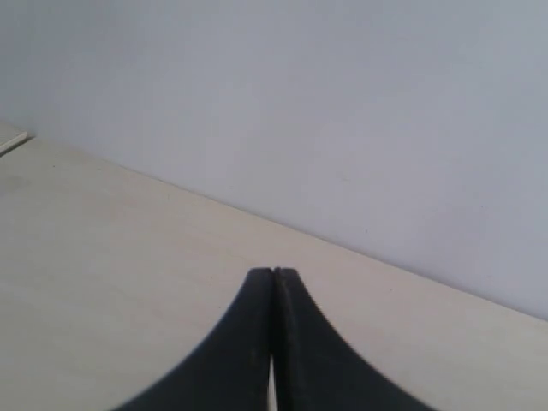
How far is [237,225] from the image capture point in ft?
2.298

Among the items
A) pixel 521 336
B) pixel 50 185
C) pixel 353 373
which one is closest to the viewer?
pixel 353 373

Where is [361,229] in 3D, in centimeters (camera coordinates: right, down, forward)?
(16.0, 7.8, 75.3)

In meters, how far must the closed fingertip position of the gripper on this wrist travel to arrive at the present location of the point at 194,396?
0.060

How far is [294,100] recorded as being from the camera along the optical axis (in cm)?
63.8

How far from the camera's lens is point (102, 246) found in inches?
21.61

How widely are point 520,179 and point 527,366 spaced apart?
0.937 ft

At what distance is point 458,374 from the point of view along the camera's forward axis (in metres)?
0.576

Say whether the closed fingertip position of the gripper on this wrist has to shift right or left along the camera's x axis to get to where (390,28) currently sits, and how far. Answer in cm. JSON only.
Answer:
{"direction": "right", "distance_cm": 15.8}

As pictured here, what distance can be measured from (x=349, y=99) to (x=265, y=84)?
0.421 ft

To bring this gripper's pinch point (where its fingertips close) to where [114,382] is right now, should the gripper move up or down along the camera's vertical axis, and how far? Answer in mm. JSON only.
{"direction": "down", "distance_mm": 152}

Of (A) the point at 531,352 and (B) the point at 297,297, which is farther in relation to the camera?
(A) the point at 531,352

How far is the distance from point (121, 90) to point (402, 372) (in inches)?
22.43

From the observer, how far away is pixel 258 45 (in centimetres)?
60.2

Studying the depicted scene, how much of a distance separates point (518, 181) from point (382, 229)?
224 mm

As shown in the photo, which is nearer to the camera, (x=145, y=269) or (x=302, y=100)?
(x=145, y=269)

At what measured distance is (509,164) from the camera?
2.168 feet

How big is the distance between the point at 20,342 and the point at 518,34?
0.675m

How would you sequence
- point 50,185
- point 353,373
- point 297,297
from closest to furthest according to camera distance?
point 353,373
point 297,297
point 50,185

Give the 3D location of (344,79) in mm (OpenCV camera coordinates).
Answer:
(105, -156, 613)

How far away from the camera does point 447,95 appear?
2.005 feet

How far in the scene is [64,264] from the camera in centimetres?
50.2

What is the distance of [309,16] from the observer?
0.576 metres

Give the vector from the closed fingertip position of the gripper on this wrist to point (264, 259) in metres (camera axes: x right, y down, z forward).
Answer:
(-0.014, 0.080, 0.527)

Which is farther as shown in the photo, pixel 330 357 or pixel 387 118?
pixel 387 118

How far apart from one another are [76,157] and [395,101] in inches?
20.51

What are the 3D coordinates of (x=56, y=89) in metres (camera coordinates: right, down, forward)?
(-0.340, -0.153, 0.672)
